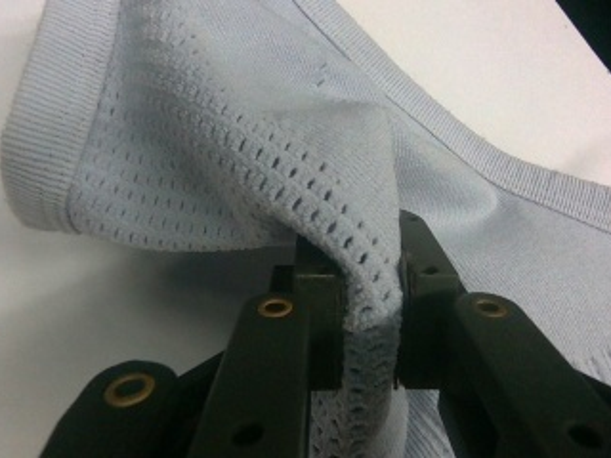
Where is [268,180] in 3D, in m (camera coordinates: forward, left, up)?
(0.087, 0.008, 0.010)

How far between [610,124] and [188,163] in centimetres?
37.3

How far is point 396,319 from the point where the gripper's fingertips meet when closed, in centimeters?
3.1

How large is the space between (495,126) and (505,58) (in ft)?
0.240

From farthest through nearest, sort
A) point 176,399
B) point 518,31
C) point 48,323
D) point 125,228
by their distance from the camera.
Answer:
1. point 518,31
2. point 48,323
3. point 125,228
4. point 176,399

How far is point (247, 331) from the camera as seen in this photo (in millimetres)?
68

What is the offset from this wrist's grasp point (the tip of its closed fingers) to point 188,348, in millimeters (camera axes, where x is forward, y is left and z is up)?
(43, 58, -38)

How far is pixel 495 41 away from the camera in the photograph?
0.310m

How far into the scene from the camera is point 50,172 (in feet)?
0.330

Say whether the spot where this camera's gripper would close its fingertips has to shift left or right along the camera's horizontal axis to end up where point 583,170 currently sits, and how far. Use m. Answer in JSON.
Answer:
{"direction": "right", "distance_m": 0.191}

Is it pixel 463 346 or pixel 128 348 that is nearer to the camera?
pixel 463 346

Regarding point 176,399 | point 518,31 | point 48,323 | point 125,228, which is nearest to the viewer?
point 176,399

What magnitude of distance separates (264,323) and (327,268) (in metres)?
0.020

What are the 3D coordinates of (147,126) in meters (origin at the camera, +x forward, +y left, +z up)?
(0.103, 0.039, 0.025)

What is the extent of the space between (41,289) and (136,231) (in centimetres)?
6.2

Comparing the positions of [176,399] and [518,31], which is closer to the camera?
[176,399]

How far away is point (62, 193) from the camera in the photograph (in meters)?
0.101

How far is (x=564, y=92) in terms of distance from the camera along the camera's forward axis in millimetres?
324

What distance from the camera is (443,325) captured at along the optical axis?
0.260 ft

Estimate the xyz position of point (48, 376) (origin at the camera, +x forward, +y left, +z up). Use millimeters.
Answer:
(136, 84, -48)

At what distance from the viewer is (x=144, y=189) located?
0.352 ft

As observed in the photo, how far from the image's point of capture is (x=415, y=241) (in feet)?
0.319

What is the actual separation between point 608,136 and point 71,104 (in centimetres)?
38.0

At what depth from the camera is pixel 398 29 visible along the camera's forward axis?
0.269m

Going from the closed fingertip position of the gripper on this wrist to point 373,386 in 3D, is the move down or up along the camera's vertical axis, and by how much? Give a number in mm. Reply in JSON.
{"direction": "down", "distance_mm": 27}

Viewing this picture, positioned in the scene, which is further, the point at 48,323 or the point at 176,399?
the point at 48,323

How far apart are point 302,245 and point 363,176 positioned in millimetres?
20
